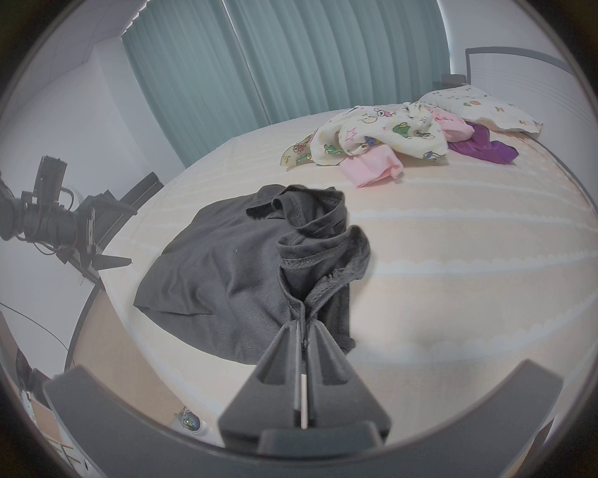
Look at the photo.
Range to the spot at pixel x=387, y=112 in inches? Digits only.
9.8
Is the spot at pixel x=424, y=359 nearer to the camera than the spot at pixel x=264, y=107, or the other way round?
spot at pixel x=424, y=359
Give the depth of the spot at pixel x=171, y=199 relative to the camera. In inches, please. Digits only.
21.0
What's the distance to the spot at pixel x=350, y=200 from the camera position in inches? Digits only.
8.6
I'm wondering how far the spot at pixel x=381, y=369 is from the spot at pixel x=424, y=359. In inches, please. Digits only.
1.3
